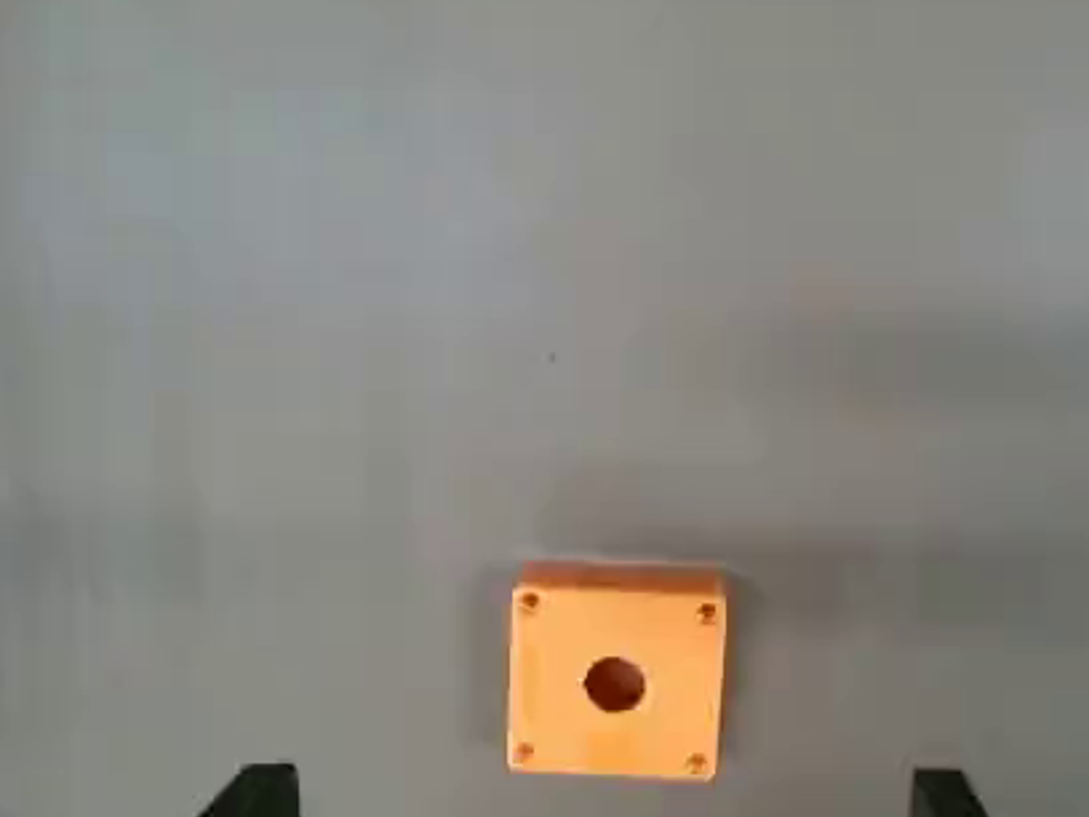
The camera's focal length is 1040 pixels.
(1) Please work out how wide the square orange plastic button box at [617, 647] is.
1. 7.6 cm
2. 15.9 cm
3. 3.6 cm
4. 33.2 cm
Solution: 1
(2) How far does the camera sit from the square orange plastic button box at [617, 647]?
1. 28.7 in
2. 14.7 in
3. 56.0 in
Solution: 2
